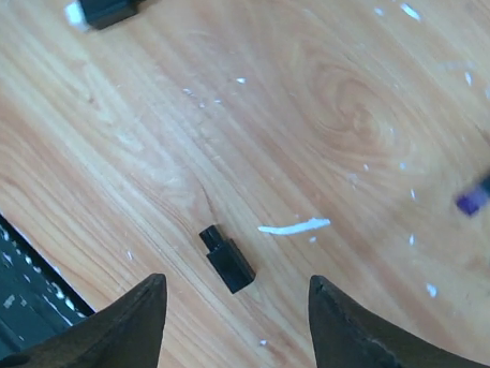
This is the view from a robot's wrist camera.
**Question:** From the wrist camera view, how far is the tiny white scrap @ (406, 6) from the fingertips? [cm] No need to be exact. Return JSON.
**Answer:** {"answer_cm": 14}

